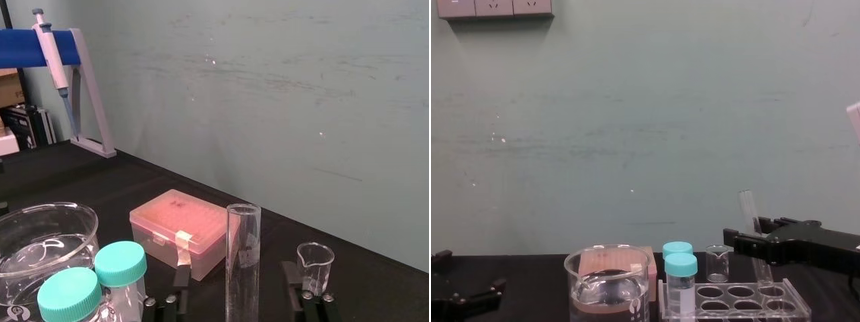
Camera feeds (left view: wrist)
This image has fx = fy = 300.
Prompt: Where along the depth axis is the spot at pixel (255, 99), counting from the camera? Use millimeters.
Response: 783 millimeters.

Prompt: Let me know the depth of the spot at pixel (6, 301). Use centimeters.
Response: 20.8 centimeters.

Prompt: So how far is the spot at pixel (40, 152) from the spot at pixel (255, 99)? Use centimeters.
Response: 55.3 centimeters.

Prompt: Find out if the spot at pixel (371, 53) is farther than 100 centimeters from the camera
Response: No.

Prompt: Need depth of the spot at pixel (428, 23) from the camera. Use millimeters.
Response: 513 millimeters.

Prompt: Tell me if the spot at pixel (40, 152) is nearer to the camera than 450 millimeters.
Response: No.

